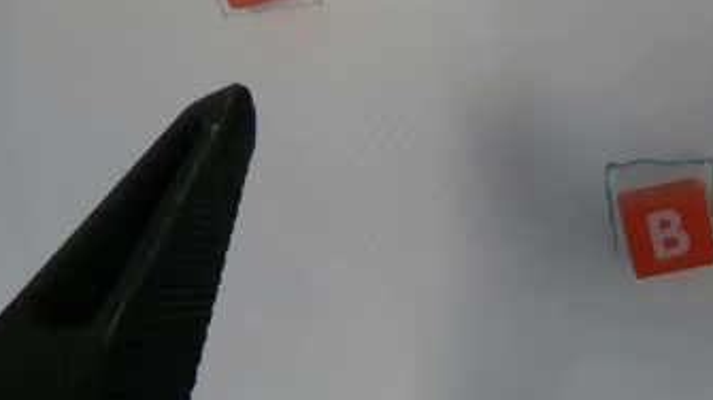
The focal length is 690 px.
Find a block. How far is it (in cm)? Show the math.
Location: (667, 211)
Edge pixels: (660, 186), (678, 272)
Apparent size = √((678 - 660)² + (272 - 186)²) = 88 px
True size ≈ 3.1 cm
Depth = focal length · true size / apparent size = 690 · 3.1 / 88 = 24.3 cm
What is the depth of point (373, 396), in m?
0.284
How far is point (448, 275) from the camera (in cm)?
27.1
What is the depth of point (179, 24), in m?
0.263
